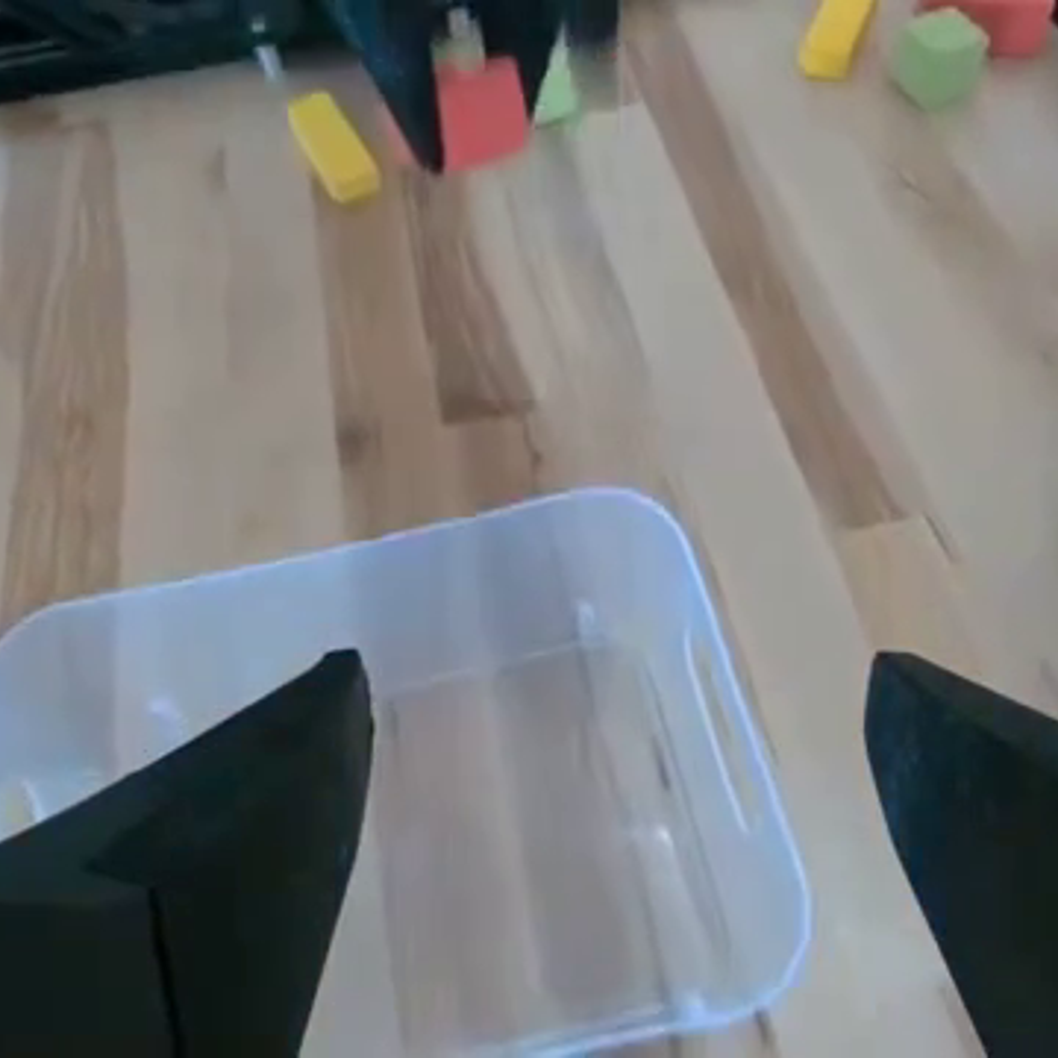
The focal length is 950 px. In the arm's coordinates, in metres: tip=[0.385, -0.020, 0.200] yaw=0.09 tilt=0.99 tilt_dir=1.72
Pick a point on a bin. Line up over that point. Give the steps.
Bin: at (407, 733)
Going straight down, the gripper lands at: (635, 1012)
Error right in the picture ≈ -0.072 m
Error up in the picture ≈ 0.086 m
Picture right, in the arm's axes = (cos(yaw), sin(yaw)) = (cos(0.09), sin(0.09)) = (0.996, 0.090)
Picture up, in the arm's axes = (-sin(yaw), cos(yaw)) = (-0.090, 0.996)
Move = error right × picture right + error up × picture up = -0.072 × (0.996, 0.090) + 0.086 × (-0.090, 0.996) = (-0.079, 0.079) m
Goal = tip + move = (0.385, -0.020) + (-0.079, 0.079) = (0.306, 0.059) m
Distance to move = √((-0.079)² + 0.079²) = 0.112 m
Lined up before moving (within 0.02 m)? 0.112 ≥ 0.02, so no
